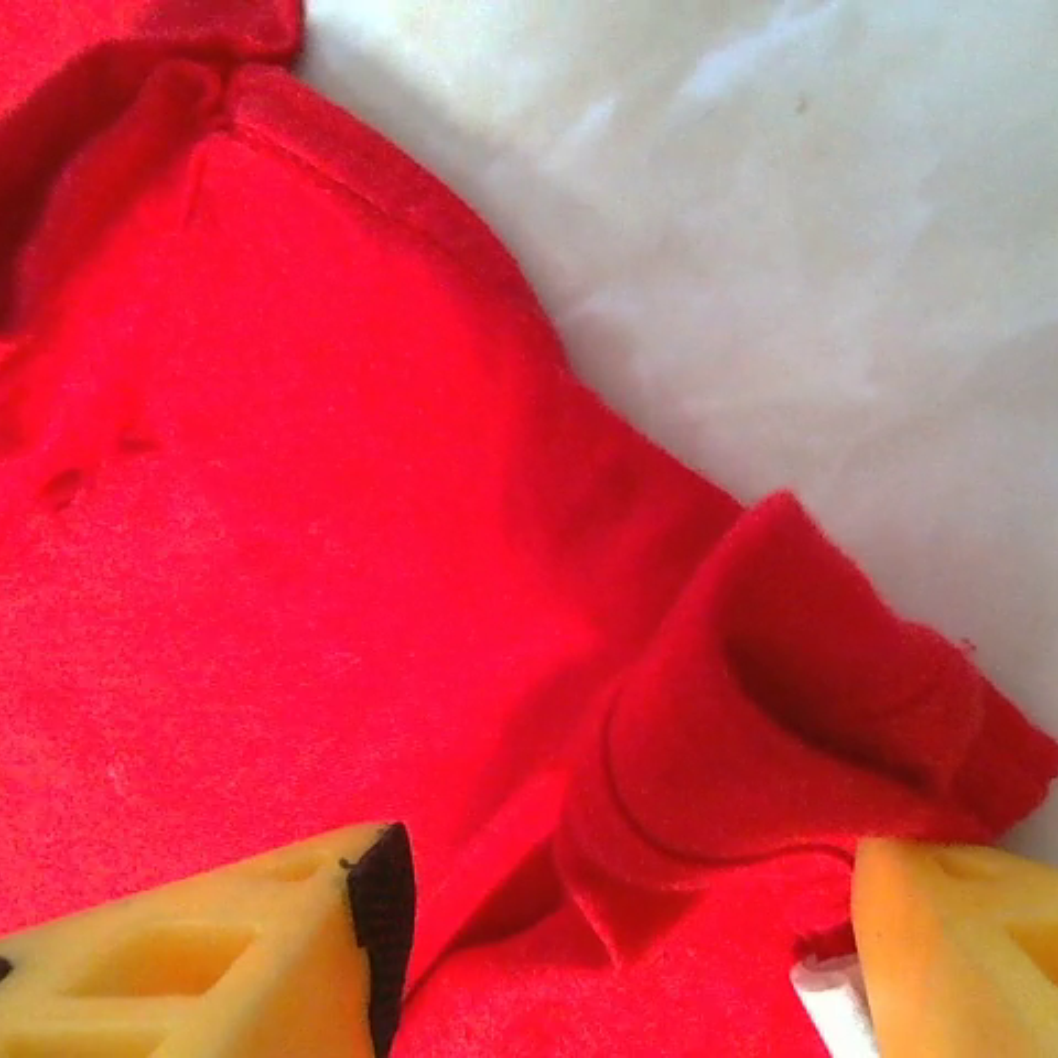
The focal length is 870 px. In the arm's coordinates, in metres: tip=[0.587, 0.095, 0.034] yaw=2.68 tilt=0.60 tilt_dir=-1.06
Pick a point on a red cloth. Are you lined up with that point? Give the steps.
Red cloth: pixel (296, 549)
Where the gripper would land, going straight down: (643, 856)
Offset right in the image ≈ -0.064 m
Offset up in the image ≈ 0.028 m
Image right, in the arm's axes = (cos(yaw), sin(yaw)) = (cos(2.68), sin(2.68)) = (-0.895, 0.445)
Image up, in the arm's axes = (-sin(yaw), cos(yaw)) = (-0.445, -0.895)
Move = offset right · image right + offset up · image up = -0.064 · (-0.895, 0.445) + 0.028 · (-0.445, -0.895) = (0.045, -0.054) m
New position = tip + move = (0.587, 0.095) + (0.045, -0.054) = (0.632, 0.041) m
Length of the move = √(0.045² + (-0.054)²) = 0.070 m
Lined up (within 0.02 m)? 0.070 ≥ 0.02, so no
